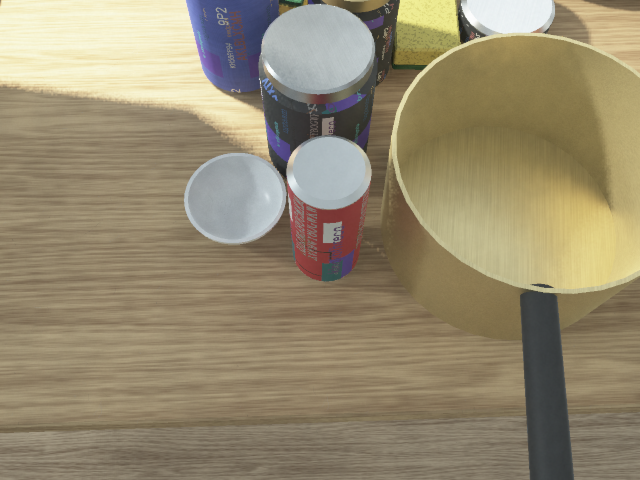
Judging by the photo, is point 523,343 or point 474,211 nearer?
point 523,343

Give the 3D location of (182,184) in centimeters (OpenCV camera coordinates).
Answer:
(-11.6, -4.7, 54.8)

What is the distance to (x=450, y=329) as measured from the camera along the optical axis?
1.633 feet

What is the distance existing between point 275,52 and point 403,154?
0.147 metres

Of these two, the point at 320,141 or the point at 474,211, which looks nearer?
the point at 320,141

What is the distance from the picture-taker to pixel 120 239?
527 mm

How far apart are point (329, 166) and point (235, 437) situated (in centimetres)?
103.0

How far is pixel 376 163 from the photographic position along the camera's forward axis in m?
0.557

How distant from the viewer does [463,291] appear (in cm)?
43.2

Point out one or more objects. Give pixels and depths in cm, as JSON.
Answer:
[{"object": "jar", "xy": [316, 79], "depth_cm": 43.2}, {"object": "bowl", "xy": [235, 198], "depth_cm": 53.8}]

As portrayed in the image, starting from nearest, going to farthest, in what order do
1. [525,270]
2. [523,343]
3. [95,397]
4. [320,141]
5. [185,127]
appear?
[523,343] → [320,141] → [95,397] → [525,270] → [185,127]

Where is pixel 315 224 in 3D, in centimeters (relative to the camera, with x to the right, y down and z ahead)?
(-0.3, -1.0, 41.6)

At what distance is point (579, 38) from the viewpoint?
0.615m

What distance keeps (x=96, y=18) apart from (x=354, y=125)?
0.308 meters

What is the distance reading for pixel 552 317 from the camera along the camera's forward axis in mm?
380

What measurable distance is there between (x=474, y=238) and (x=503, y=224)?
28 millimetres

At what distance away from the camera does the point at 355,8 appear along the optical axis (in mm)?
488

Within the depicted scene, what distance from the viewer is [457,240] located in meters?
0.524
